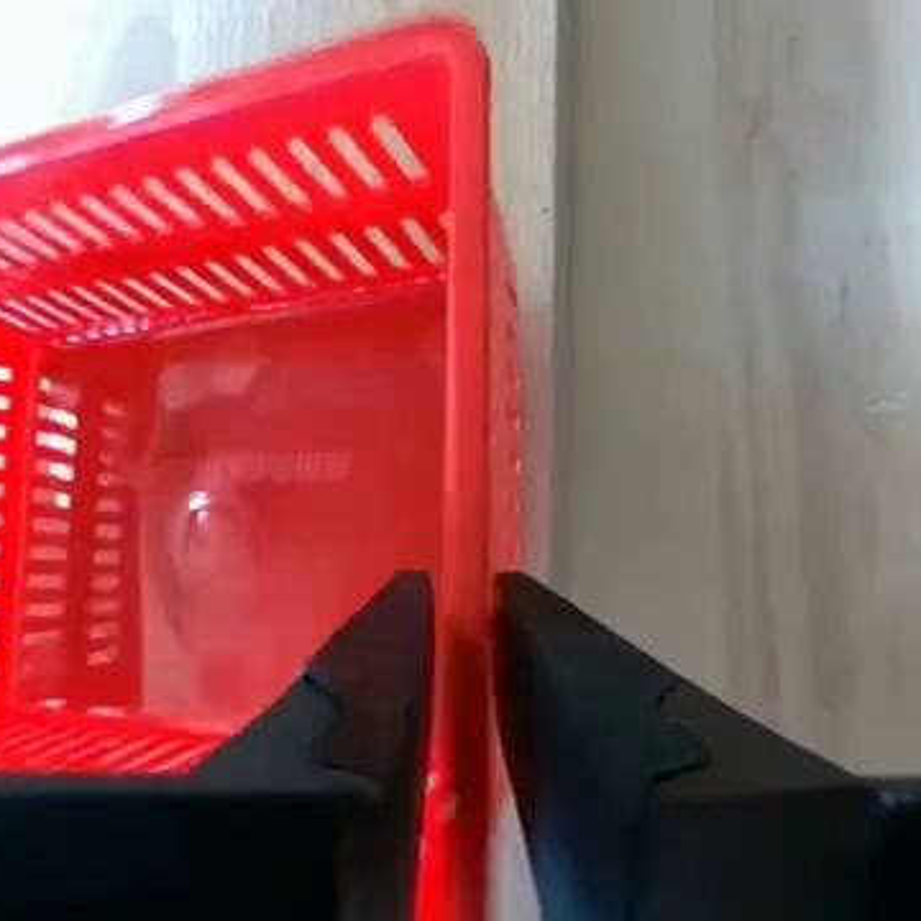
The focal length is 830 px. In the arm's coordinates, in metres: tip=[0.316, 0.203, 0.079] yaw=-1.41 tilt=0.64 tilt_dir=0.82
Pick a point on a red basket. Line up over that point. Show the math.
Red basket: pixel (134, 413)
Spot straight below the gripper: (612, 601)
Error right in the image ≈ -0.108 m
Error up in the image ≈ 0.047 m
Image right, in the arm's axes = (cos(yaw), sin(yaw)) = (cos(-1.41), sin(-1.41)) = (0.160, -0.987)
Image up, in the arm's axes = (-sin(yaw), cos(yaw)) = (0.987, 0.160)
Move = error right · image right + error up · image up = -0.108 · (0.160, -0.987) + 0.047 · (0.987, 0.160) = (0.029, 0.114) m
Target = tip + move = (0.316, 0.203) + (0.029, 0.114) = (0.345, 0.317) m
Distance to move = √(0.029² + 0.114²) = 0.118 m
Lined up before the move (within 0.02 m)? 0.118 ≥ 0.02, so no
